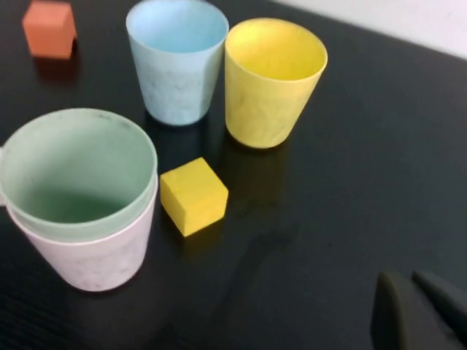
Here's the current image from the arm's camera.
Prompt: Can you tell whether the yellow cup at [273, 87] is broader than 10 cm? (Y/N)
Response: N.

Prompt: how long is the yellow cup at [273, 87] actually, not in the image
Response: Approx. 10.5 cm.

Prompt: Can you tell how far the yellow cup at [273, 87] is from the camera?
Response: Approx. 31.9 cm.

